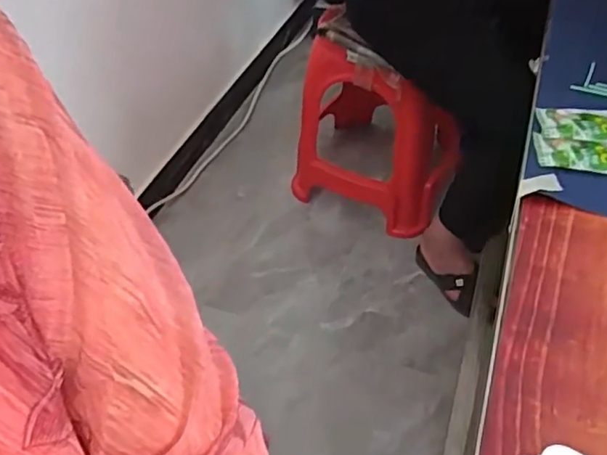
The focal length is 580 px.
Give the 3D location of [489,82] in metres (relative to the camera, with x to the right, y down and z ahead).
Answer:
(0.363, -0.282, 1.100)

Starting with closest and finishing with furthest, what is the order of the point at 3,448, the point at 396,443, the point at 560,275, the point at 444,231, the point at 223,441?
the point at 3,448, the point at 223,441, the point at 560,275, the point at 396,443, the point at 444,231

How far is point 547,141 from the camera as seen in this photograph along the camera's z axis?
65.7cm

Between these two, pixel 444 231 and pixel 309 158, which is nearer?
pixel 444 231

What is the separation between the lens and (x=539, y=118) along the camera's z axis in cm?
67.6

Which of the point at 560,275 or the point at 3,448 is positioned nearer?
the point at 3,448

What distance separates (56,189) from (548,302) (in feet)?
1.483

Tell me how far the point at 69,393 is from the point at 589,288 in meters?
0.470

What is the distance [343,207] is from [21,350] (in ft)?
4.120

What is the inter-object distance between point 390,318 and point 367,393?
6.65 inches

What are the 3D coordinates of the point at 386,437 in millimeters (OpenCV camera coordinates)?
(151, 376, 1047)

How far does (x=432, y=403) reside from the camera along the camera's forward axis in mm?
1087

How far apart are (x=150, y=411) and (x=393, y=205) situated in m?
1.115

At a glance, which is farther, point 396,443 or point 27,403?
point 396,443

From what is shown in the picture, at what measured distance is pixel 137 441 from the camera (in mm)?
262

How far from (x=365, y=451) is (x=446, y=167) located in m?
0.607

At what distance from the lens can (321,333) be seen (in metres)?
1.188

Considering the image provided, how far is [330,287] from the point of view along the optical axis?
1.258m

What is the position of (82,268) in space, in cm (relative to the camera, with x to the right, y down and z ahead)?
(-7.2, 1.3, 19.9)

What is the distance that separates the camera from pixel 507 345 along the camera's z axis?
48.6 cm

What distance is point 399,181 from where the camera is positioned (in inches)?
50.82

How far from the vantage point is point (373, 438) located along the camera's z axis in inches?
41.15

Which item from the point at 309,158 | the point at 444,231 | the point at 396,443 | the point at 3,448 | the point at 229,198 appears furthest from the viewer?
the point at 229,198
